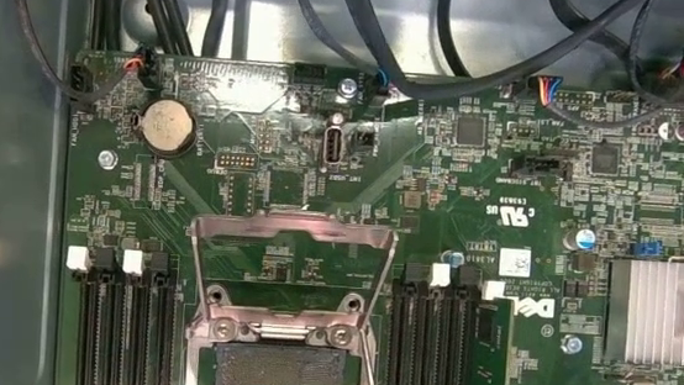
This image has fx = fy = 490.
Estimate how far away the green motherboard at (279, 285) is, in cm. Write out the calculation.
Physical span ≈ 22.9 cm
Edge pixels: (62, 285), (608, 285)
Apparent span = 608 - 62 = 546 px
Depth = focal length * physical span / apparent span = 490 * 22.9 / 546 = 20.6 cm
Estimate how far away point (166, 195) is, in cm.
20.1
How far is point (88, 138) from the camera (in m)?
0.199
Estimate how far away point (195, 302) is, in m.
0.201
